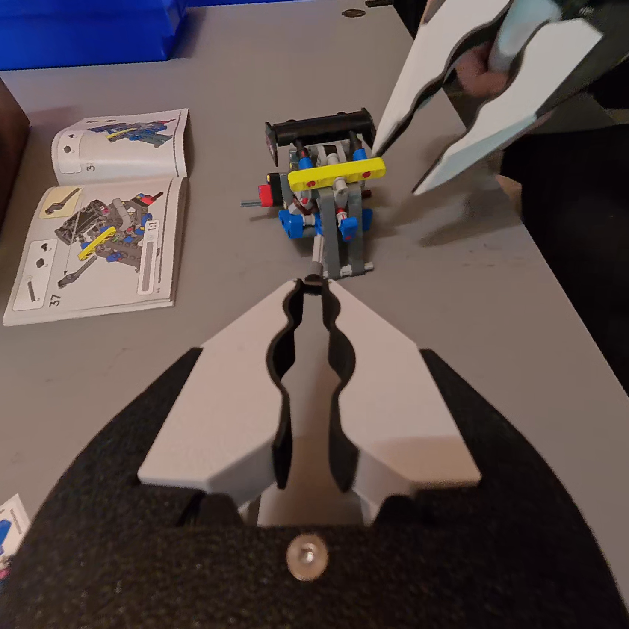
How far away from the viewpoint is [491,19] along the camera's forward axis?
0.560 ft

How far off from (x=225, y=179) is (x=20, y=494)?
0.247 m

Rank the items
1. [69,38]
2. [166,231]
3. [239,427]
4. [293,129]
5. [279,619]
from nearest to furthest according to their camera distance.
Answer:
[279,619]
[239,427]
[293,129]
[166,231]
[69,38]

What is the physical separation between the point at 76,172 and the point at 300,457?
288 millimetres

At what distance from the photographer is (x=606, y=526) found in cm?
14.5

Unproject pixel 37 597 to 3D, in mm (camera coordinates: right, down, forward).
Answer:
(-39, 40, 48)

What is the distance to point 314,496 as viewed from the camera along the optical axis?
154 millimetres

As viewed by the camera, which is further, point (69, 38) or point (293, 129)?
point (69, 38)

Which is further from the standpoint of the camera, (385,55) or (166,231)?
(385,55)

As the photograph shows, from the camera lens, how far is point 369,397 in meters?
0.082

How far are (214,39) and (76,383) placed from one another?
509 mm

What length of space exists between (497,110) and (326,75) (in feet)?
0.975

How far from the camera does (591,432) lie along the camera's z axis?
16.7 centimetres

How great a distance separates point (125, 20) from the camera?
399 millimetres

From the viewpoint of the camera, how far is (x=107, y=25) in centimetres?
40.2

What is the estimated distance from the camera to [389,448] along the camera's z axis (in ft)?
0.228

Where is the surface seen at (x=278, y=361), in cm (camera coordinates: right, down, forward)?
(-1.1, 1.4, 10.1)

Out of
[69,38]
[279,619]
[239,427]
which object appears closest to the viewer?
[279,619]

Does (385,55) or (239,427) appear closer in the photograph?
(239,427)

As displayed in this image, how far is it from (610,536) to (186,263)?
265mm

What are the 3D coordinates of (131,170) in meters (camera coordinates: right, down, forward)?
(-0.153, -0.119, 0.287)

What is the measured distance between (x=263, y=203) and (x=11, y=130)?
26.4 cm

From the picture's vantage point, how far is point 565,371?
0.610 feet
